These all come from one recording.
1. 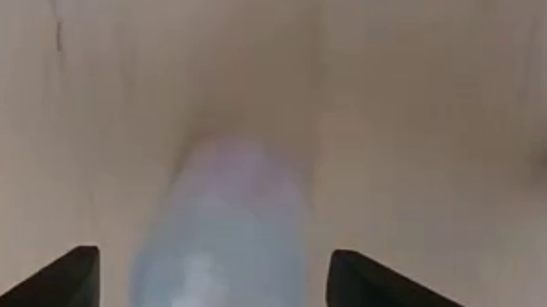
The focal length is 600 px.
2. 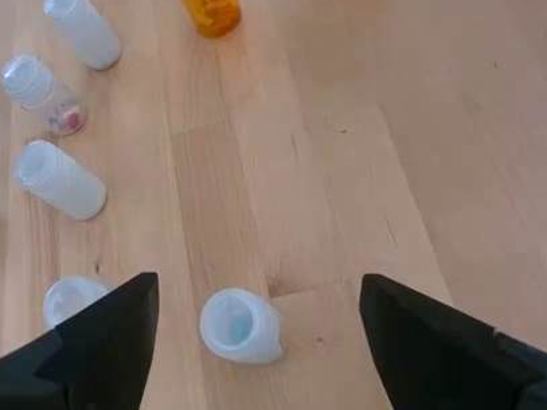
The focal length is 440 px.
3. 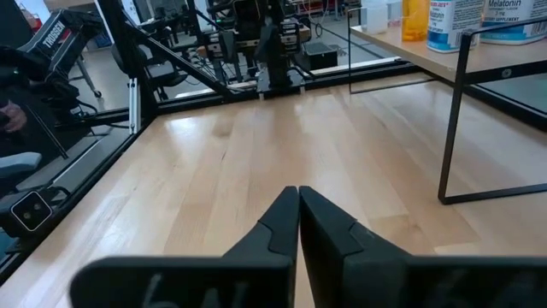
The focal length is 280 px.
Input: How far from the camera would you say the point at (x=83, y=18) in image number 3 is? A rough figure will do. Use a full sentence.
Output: Relative to the camera, the point at (x=83, y=18) in image number 3 sits at a depth of 799 millimeters.
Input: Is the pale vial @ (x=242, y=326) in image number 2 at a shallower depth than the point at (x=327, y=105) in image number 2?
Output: yes
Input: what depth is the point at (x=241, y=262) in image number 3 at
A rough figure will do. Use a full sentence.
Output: The depth at the point at (x=241, y=262) in image number 3 is 35 millimeters.
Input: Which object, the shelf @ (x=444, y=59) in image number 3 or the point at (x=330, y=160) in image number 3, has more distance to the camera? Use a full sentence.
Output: Seen from the camera, of the shelf @ (x=444, y=59) in image number 3 and the point at (x=330, y=160) in image number 3 the further one is the point at (x=330, y=160) in image number 3.
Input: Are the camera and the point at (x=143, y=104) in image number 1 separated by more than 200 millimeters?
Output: no
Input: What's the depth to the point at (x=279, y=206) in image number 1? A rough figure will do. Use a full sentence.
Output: The point at (x=279, y=206) in image number 1 lies at roughly 161 millimeters from the camera.
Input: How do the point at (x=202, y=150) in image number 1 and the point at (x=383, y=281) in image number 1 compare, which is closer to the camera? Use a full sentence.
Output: The nearer to the camera, of the point at (x=202, y=150) in image number 1 and the point at (x=383, y=281) in image number 1, is the point at (x=383, y=281) in image number 1.
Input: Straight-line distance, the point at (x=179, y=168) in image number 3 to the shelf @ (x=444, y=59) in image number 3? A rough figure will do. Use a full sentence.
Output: The distance separating the point at (x=179, y=168) in image number 3 and the shelf @ (x=444, y=59) in image number 3 is roughly 414 millimeters.
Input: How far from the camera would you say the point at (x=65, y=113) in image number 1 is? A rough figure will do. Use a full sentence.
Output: The point at (x=65, y=113) in image number 1 is at a depth of 155 millimeters.
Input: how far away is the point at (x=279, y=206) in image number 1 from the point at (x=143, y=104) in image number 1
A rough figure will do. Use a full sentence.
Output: Measured in 3D, the distance from the point at (x=143, y=104) in image number 1 to the point at (x=279, y=206) in image number 1 is 45 millimeters.
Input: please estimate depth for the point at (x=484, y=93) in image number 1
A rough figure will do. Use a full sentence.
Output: Looking through the camera, the point at (x=484, y=93) in image number 1 is about 153 millimeters away.
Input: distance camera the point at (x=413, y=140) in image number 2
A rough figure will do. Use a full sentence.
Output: From where the picture was taken, the point at (x=413, y=140) in image number 2 is about 277 millimeters away.
